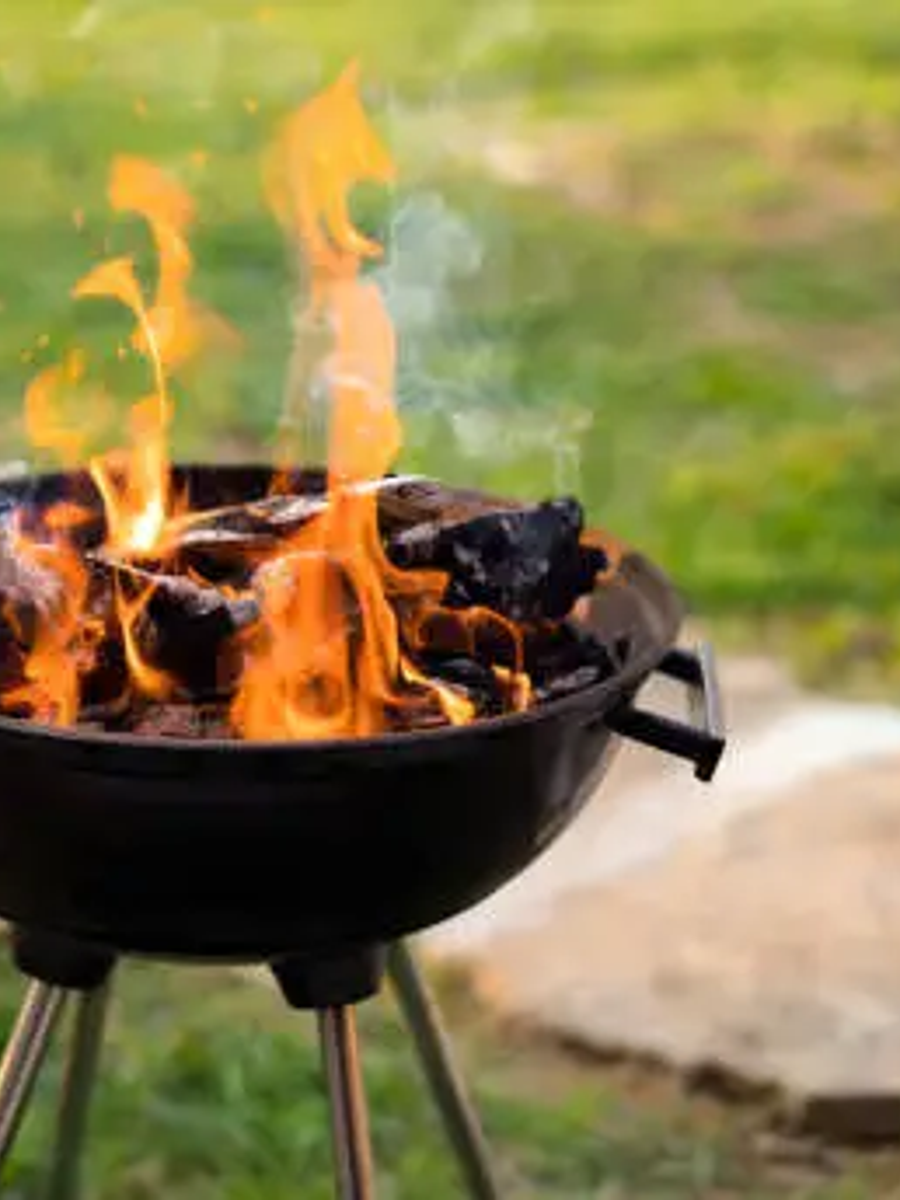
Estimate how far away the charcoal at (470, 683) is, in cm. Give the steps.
Edges: (431, 655), (506, 711)
Actual size: about 7.8 cm
Apparent size = sqrt((506 - 431)^2 + (711 - 655)^2) = 94 px
Focal length: about 2450 px
Distance = focal length * actual size / apparent size = 2450 * 7.8 / 94 = 203.3 cm
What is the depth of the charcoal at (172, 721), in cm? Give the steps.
Edges: (114, 728), (229, 728)
Actual size: about 9.2 cm
Apparent size = 229 - 114 = 115 px
Distance = focal length * actual size / apparent size = 2450 * 9.2 / 115 = 196.0 cm
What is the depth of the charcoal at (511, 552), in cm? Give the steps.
Edges: (386, 553), (584, 517)
Actual size: about 17.1 cm
Apparent size = sqrt((584 - 386)^2 + (553 - 517)^2) = 201 px
Distance = focal length * actual size / apparent size = 2450 * 17.1 / 201 = 208.4 cm
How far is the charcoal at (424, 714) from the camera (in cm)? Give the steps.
Edges: (389, 729), (453, 723)
Actual size: about 5.2 cm
Apparent size = sqrt((453 - 389)^2 + (729 - 723)^2) = 64 px
Distance = focal length * actual size / apparent size = 2450 * 5.2 / 64 = 199.1 cm
